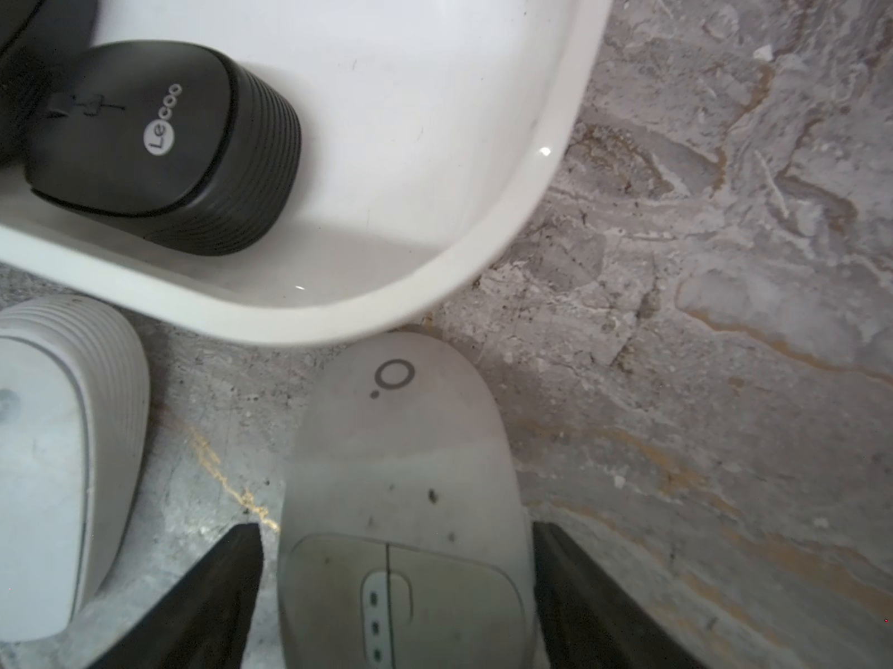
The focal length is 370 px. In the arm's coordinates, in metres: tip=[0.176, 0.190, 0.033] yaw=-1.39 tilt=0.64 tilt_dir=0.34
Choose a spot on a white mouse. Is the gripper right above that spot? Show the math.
White mouse: pixel (38, 396)
Going straight down, the gripper lands at: (400, 543)
Gap right in the picture ~ -0.102 m
Gap up in the picture ~ 0.033 m
Picture right, in the arm's axes = (cos(yaw), sin(yaw)) = (cos(-1.39), sin(-1.39)) = (0.180, -0.984)
Picture up, in the arm's axes = (-sin(yaw), cos(yaw)) = (0.984, 0.180)
Move = gap right * picture right + gap up * picture up = -0.102 * (0.180, -0.984) + 0.033 * (0.984, 0.180) = (0.014, 0.106) m
Goal = tip + move = (0.176, 0.190) + (0.014, 0.106) = (0.190, 0.296) m
Distance to move = sqrt(0.014**2 + 0.106**2) = 0.107 m
Lined up (within 0.02 m)? 0.107 >= 0.02, so no
